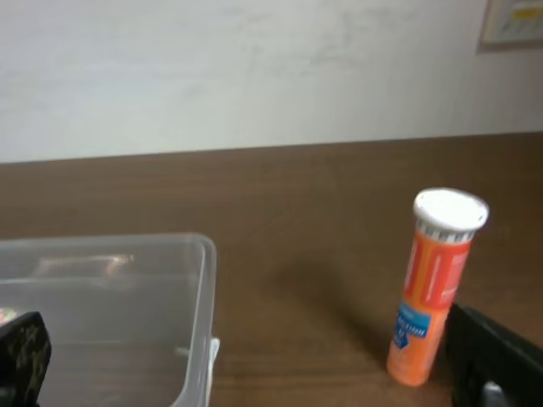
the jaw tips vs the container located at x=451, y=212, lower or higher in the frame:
lower
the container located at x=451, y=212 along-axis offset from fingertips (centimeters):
10.0
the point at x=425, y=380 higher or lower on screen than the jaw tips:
lower
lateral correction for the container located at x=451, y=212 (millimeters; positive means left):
-110
